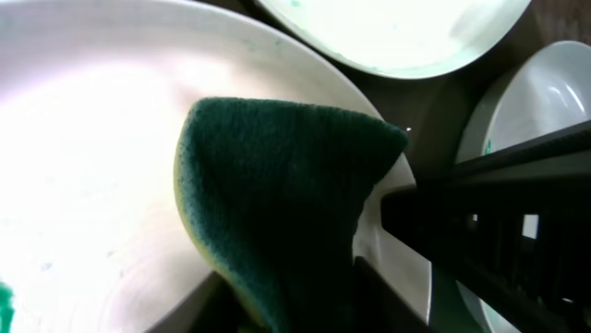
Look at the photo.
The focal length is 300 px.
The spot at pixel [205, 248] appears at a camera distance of 71 millimetres.
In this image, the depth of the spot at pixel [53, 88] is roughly 81 millimetres.
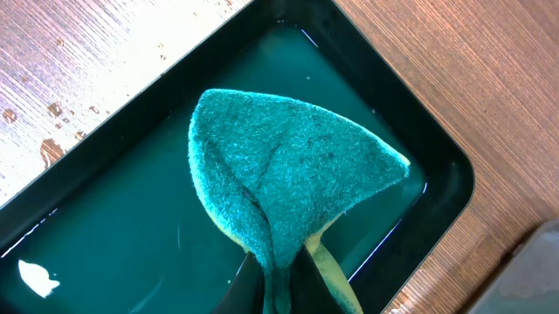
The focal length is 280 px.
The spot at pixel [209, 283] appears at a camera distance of 187 millimetres.
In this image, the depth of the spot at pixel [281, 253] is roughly 82 millimetres.
